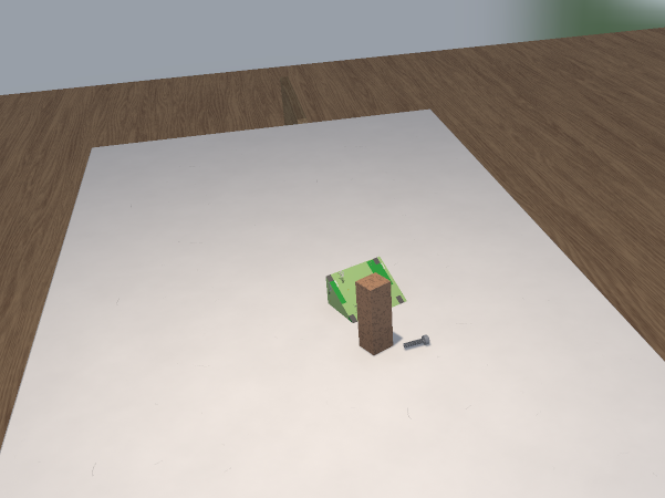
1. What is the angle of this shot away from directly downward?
around 62°
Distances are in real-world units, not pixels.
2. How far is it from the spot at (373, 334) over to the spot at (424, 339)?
around 54 mm
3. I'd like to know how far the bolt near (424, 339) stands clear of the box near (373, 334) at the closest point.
around 10 mm
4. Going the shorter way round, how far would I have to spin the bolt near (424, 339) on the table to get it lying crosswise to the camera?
around 19°
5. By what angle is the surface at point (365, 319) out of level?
around 90°
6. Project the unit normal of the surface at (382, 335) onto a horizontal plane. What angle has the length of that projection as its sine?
around 90°
